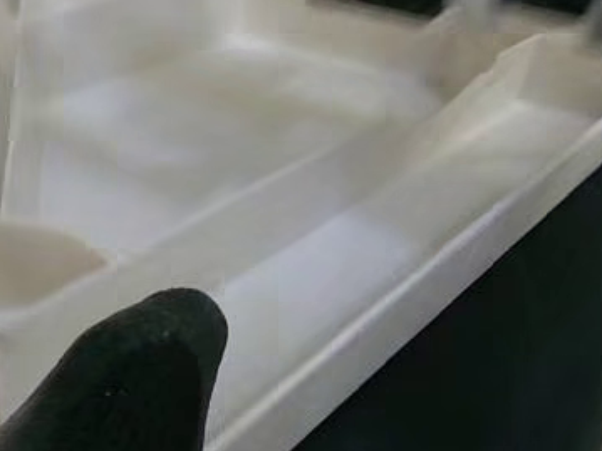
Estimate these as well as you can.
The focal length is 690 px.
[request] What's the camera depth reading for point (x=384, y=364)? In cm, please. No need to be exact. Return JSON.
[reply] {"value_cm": 21}
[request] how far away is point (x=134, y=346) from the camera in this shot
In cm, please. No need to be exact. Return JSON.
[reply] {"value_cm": 8}
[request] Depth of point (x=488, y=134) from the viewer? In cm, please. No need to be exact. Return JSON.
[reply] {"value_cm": 31}
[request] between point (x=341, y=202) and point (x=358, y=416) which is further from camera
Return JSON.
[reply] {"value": "point (x=341, y=202)"}
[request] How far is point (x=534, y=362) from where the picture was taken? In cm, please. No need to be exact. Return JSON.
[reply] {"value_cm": 22}
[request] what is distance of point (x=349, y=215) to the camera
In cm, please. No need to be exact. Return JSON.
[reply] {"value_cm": 25}
